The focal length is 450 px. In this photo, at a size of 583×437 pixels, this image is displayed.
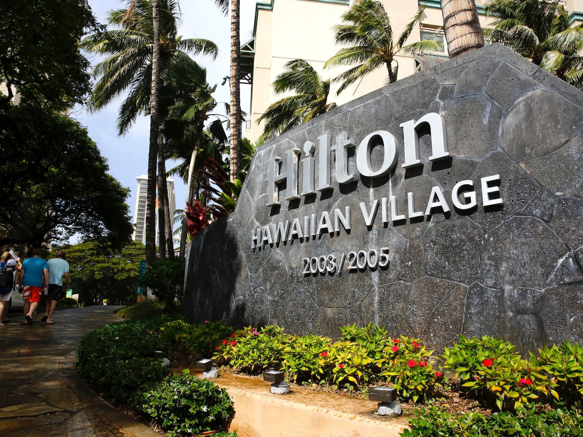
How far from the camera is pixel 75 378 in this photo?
536cm

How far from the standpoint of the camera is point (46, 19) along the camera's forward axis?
1192 centimetres

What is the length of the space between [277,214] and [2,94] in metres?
18.3

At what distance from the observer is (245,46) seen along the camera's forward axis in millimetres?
33574

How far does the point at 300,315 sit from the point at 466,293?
247 centimetres

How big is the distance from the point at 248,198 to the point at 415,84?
3.65 meters

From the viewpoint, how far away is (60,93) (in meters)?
15.0

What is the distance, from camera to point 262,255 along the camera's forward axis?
7.10 meters

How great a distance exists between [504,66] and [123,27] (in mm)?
21738

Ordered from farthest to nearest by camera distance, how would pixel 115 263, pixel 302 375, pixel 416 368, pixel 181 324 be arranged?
pixel 115 263 > pixel 181 324 > pixel 302 375 > pixel 416 368

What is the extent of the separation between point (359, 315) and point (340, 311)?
306 millimetres

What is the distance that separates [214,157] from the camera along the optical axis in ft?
84.5

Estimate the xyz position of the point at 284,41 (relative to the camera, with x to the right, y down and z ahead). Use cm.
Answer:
(-41, -1107, 2798)

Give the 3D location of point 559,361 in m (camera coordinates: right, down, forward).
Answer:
(1.83, 0.98, 3.05)

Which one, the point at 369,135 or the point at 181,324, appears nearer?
the point at 369,135

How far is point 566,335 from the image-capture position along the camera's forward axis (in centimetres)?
360

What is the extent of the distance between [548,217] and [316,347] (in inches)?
97.5

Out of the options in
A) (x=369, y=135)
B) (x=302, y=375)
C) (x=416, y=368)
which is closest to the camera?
(x=416, y=368)

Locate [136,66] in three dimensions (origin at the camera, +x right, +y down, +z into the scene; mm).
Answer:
(-7310, -7156, 21196)

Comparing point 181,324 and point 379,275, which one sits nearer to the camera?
point 379,275

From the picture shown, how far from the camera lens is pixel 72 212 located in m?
23.7

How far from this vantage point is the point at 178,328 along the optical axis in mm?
6939

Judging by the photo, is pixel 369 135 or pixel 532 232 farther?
pixel 369 135
